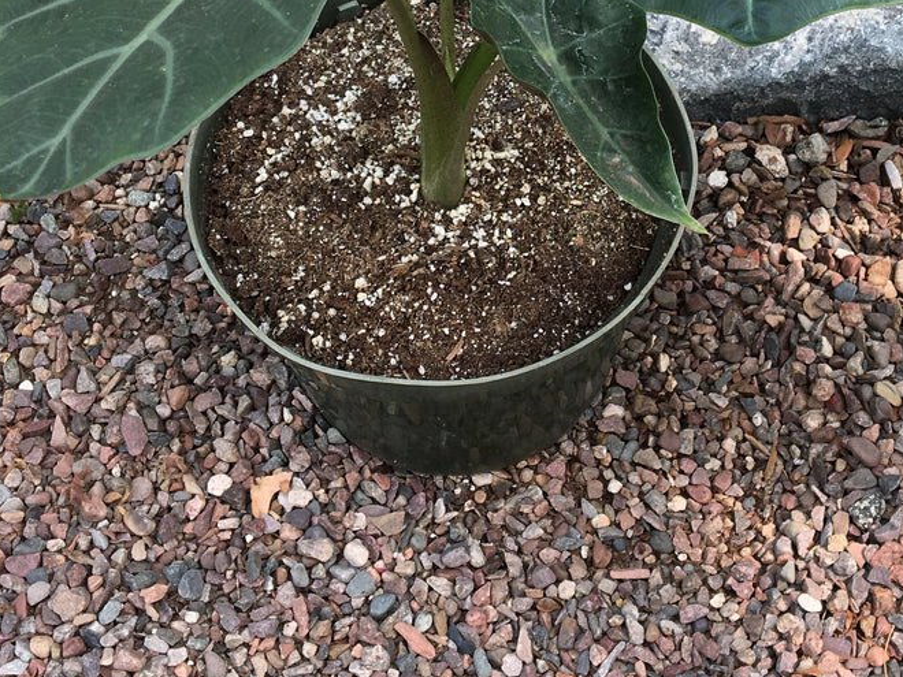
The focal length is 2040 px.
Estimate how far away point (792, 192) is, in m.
1.30
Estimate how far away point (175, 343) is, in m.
1.23
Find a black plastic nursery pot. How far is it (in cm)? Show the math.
Position in the image: (454, 401)
Opposite edges: (182, 181), (591, 405)
Apparent size = sqrt((591 - 182)**2 + (405 - 181)**2) = 466 px
True size ~ 25.1 cm
Distance from the camera = focal length * true size / apparent size = 2040 * 25.1 / 466 = 109.9 cm
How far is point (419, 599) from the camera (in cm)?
112.0
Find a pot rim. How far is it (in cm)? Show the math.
Position in the image: (402, 378)
Opposite edges: (194, 245), (676, 249)
Apparent size = sqrt((676 - 194)**2 + (249 - 245)**2) = 482 px
True size ~ 25.3 cm
Distance from the camera = focal length * true size / apparent size = 2040 * 25.3 / 482 = 107.1 cm
